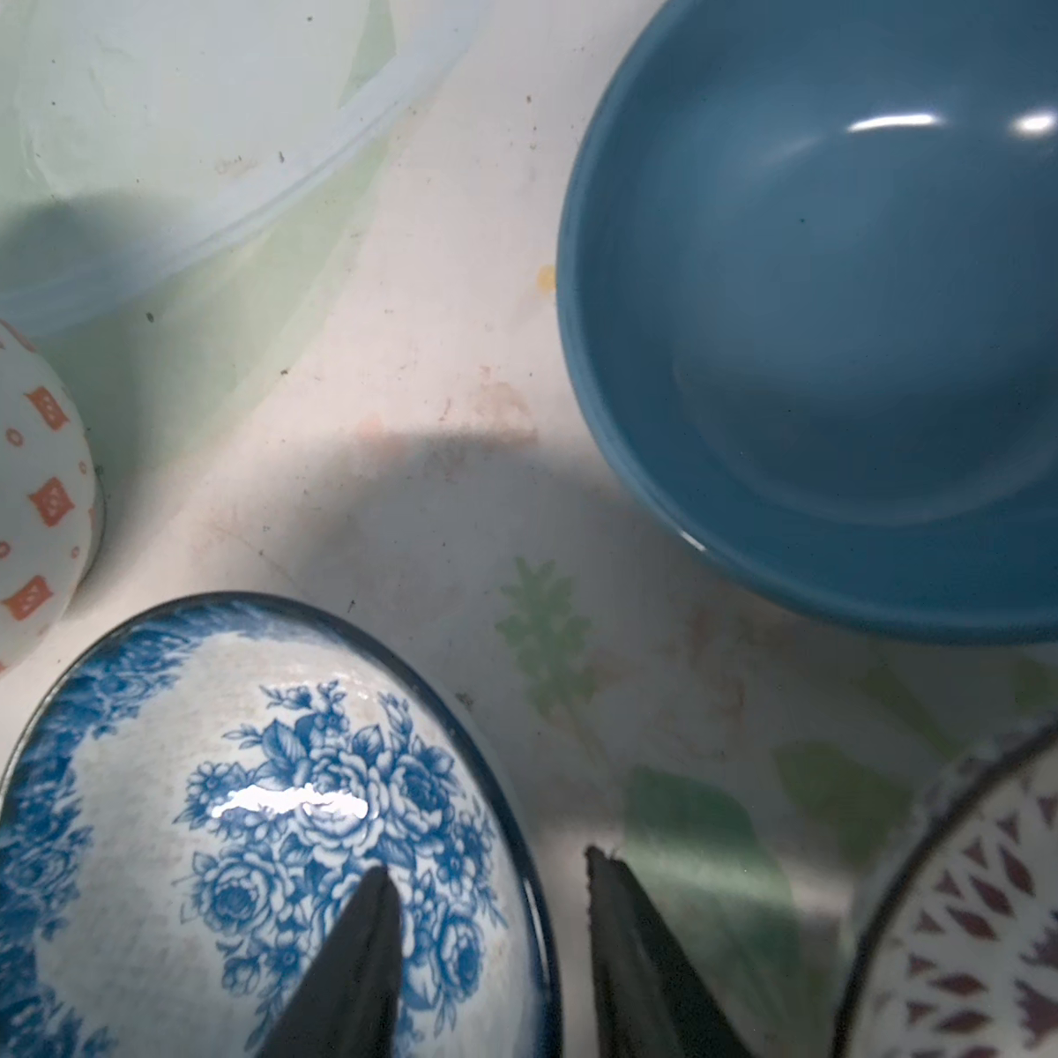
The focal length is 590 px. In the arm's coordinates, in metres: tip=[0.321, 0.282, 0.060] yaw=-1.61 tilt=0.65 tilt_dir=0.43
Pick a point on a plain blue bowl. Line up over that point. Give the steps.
Plain blue bowl: pixel (939, 236)
Where the gripper would land: (544, 795)
Error right in the picture ~ 0.083 m
Error up in the picture ~ 0.111 m
Picture right, in the arm's axes = (cos(yaw), sin(yaw)) = (cos(-1.61), sin(-1.61)) = (-0.039, -0.999)
Picture up, in the arm's axes = (-sin(yaw), cos(yaw)) = (0.999, -0.039)
Move = error right * picture right + error up * picture up = 0.083 * (-0.039, -0.999) + 0.111 * (0.999, -0.039) = (0.108, -0.087) m
Target = tip + move = (0.321, 0.282) + (0.108, -0.087) = (0.429, 0.195) m
Length of the move = sqrt(0.108**2 + (-0.087)**2) = 0.139 m
Lined up before moving (within 0.02 m)? 0.139 >= 0.02, so no
